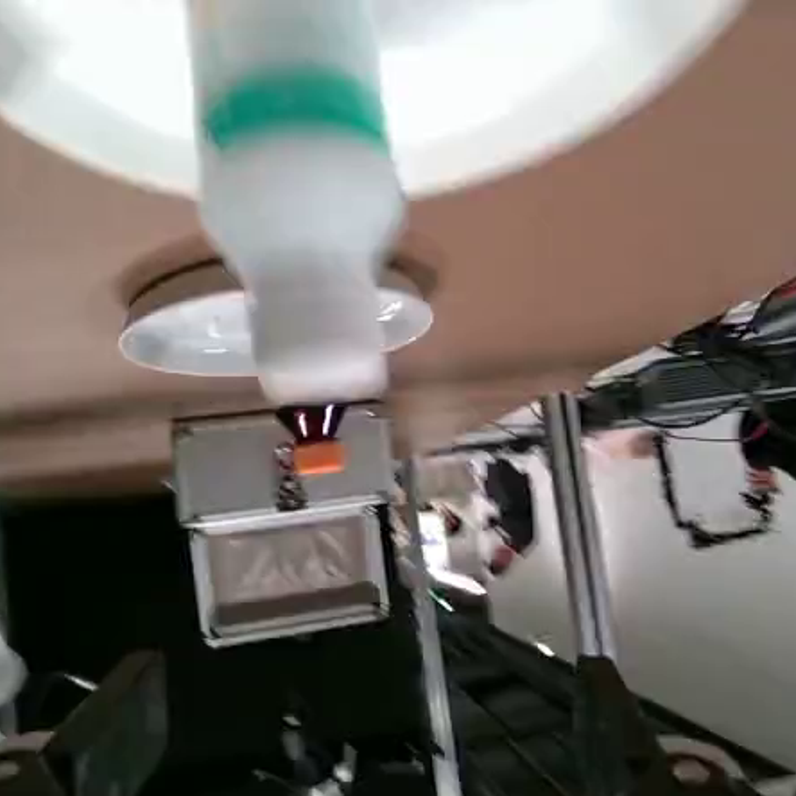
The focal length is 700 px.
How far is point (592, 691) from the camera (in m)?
0.123
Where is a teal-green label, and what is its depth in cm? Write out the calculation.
Position in the image: (294, 97)
Endpoints: (208, 107), (380, 107)
Span in the image = 380 − 208 = 172 px
Physical span ≈ 3.7 cm
Distance from the camera = focal length × physical span ÷ span in the image = 700 × 3.7 ÷ 172 = 15.1 cm
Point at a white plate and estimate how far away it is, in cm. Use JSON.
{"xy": [499, 85], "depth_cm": 20.6}
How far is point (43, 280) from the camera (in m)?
0.334
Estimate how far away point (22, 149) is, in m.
0.225
